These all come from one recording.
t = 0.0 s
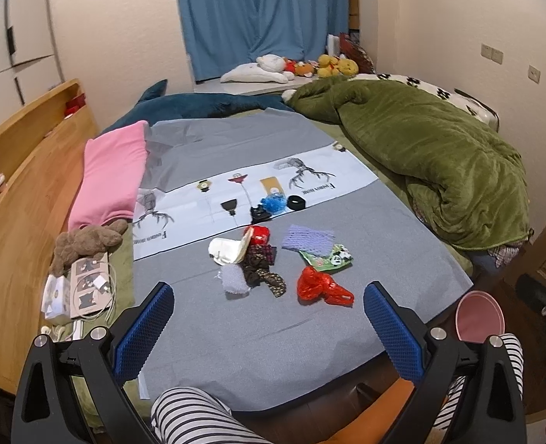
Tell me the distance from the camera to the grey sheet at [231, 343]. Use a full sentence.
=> The grey sheet at [231, 343] is at a depth of 47.9 centimetres.
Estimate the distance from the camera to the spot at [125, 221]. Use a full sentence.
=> The z-distance from the camera to the spot at [125, 221] is 74.4 centimetres.
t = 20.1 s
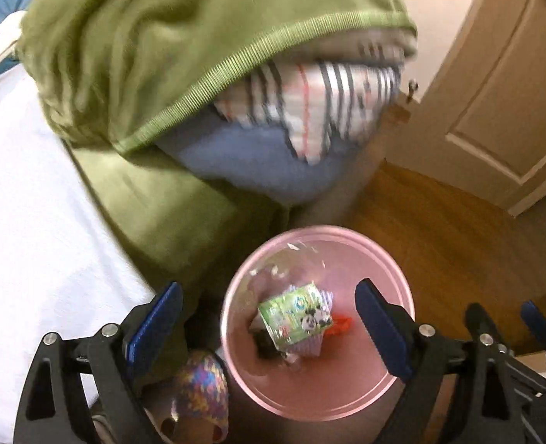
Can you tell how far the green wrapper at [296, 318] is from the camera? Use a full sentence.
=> Seen from the camera, the green wrapper at [296, 318] lies at a depth of 42.8 centimetres.
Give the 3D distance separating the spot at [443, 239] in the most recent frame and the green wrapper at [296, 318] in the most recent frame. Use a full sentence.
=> The segment joining the spot at [443, 239] in the most recent frame and the green wrapper at [296, 318] in the most recent frame has a length of 58.1 centimetres.
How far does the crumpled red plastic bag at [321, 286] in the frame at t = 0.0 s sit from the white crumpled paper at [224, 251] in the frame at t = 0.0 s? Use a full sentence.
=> The distance from the white crumpled paper at [224, 251] in the frame at t = 0.0 s to the crumpled red plastic bag at [321, 286] in the frame at t = 0.0 s is 27.7 centimetres.
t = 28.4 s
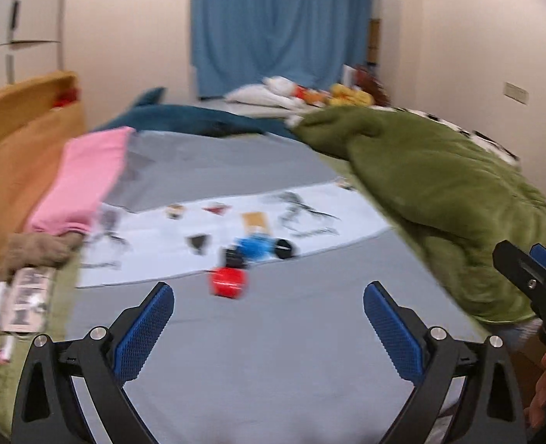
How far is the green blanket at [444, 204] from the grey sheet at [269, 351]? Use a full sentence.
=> distance from the green blanket at [444, 204] to the grey sheet at [269, 351] is roughly 54.5 centimetres
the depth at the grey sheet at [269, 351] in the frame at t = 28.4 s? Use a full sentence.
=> The camera is separated from the grey sheet at [269, 351] in the frame at t = 28.4 s by 39.0 centimetres.
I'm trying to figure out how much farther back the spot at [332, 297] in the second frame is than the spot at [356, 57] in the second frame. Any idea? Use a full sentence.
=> Along the optical axis, the spot at [332, 297] in the second frame lies beyond the spot at [356, 57] in the second frame by 31.9 centimetres.
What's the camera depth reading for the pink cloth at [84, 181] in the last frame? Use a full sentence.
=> The camera is separated from the pink cloth at [84, 181] in the last frame by 68.9 centimetres.
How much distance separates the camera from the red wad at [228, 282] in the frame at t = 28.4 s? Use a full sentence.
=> The depth of the red wad at [228, 282] in the frame at t = 28.4 s is 48.5 centimetres.
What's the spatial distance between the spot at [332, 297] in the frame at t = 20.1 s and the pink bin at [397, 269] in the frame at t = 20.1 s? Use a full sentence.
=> The actual distance between the spot at [332, 297] in the frame at t = 20.1 s and the pink bin at [397, 269] in the frame at t = 20.1 s is close to 18.5 centimetres.
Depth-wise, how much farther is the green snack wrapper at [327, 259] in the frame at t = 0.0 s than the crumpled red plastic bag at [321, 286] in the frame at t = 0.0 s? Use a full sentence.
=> The range offset of the green snack wrapper at [327, 259] in the frame at t = 0.0 s beyond the crumpled red plastic bag at [321, 286] in the frame at t = 0.0 s is 9.8 centimetres.
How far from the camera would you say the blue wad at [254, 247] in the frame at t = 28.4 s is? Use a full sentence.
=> Seen from the camera, the blue wad at [254, 247] in the frame at t = 28.4 s lies at a depth of 58.1 centimetres.
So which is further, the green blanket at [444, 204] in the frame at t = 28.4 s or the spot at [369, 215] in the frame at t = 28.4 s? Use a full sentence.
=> Comparing the spot at [369, 215] in the frame at t = 28.4 s and the green blanket at [444, 204] in the frame at t = 28.4 s, the more distant object is the spot at [369, 215] in the frame at t = 28.4 s.
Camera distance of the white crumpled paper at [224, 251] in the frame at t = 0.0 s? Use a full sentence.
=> From the lens, the white crumpled paper at [224, 251] in the frame at t = 0.0 s is about 63.6 centimetres away.
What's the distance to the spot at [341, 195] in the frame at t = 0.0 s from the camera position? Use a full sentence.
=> Along the camera's viewing axis, the spot at [341, 195] in the frame at t = 0.0 s is 79.9 centimetres out.
